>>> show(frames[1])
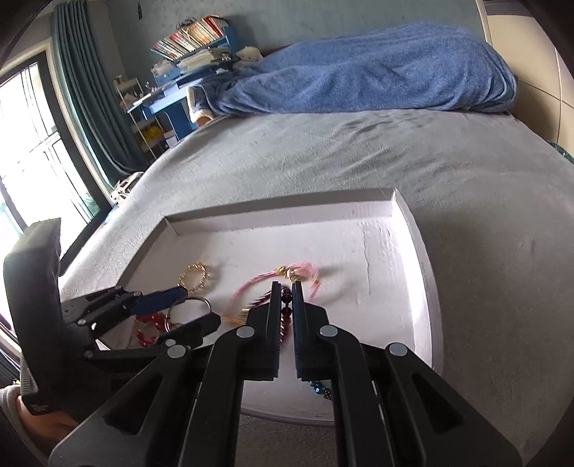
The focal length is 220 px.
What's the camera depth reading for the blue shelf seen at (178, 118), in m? 1.536 meters
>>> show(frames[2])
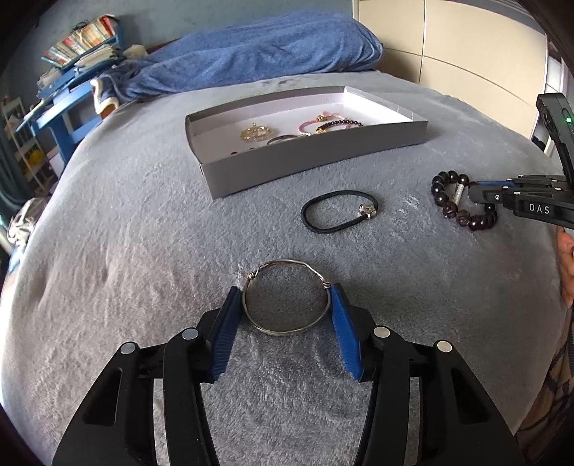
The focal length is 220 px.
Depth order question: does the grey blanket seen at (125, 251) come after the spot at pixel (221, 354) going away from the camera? Yes
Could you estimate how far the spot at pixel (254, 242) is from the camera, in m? 0.147 meters
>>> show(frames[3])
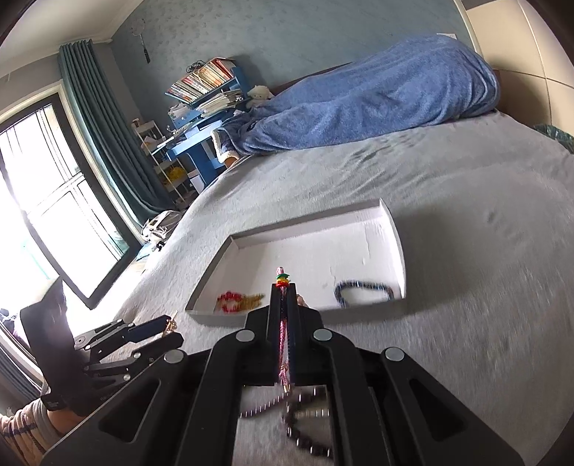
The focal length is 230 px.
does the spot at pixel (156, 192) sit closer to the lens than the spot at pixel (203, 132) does No
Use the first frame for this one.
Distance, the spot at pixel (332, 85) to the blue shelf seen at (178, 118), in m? 1.479 meters
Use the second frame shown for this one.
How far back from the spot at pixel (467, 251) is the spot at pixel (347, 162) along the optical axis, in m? 0.083 meters
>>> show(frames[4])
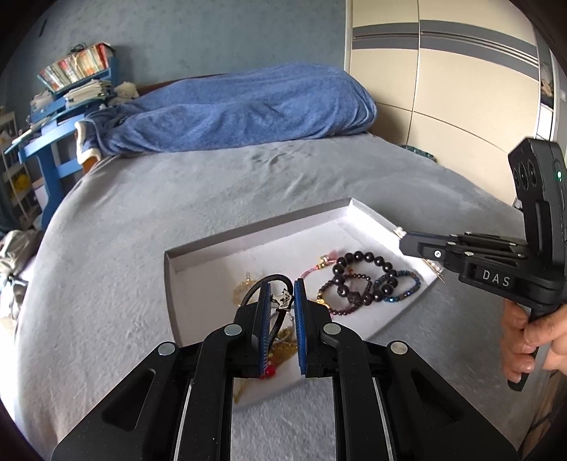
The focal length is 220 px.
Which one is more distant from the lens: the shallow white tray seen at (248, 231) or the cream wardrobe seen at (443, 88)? The cream wardrobe
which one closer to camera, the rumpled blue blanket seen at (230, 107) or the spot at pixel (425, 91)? The rumpled blue blanket seen at (230, 107)
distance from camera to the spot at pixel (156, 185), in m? 0.466 meters
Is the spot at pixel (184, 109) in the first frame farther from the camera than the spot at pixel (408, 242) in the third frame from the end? Yes
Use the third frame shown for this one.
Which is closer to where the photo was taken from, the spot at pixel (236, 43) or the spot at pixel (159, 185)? The spot at pixel (236, 43)
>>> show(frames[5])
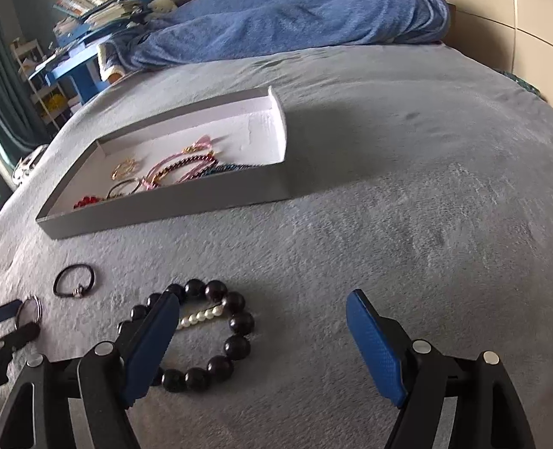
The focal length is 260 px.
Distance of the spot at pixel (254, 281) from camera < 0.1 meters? No
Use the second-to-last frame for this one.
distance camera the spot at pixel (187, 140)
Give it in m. 0.739 meters
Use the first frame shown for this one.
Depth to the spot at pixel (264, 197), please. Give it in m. 0.317 meters
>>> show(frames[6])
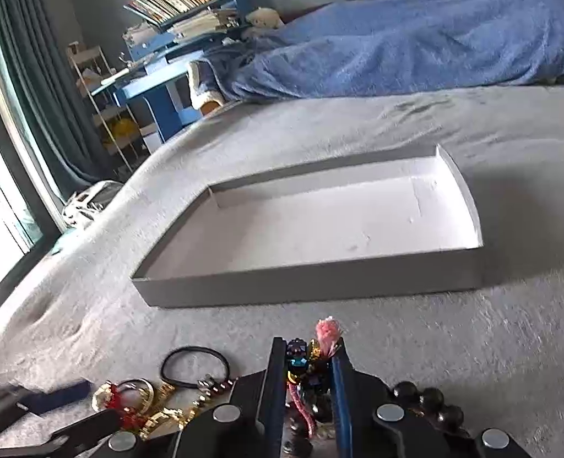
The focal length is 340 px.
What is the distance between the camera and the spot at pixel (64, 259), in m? 0.475 meters
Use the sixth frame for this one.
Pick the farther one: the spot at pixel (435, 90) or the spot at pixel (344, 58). The spot at pixel (344, 58)
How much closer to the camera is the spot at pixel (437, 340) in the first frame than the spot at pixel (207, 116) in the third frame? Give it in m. 1.140 meters
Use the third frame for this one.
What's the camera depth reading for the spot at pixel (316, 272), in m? 0.313 meters
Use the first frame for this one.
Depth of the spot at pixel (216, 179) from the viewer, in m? 0.414 meters
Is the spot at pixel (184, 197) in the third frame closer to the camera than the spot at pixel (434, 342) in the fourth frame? No
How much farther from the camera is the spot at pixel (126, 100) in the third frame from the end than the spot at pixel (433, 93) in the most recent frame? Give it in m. 0.177 meters
